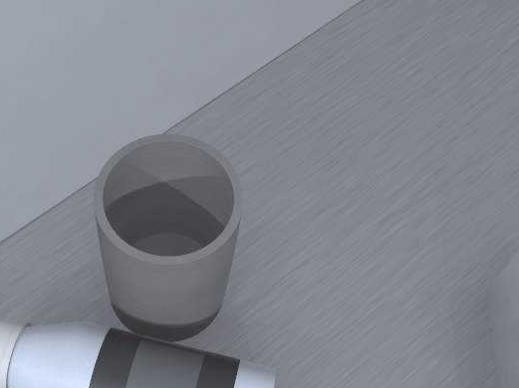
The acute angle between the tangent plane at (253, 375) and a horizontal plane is 33 degrees.
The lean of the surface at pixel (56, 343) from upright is 67 degrees.
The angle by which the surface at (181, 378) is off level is 5 degrees.
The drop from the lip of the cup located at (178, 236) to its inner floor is 7.7 centimeters.
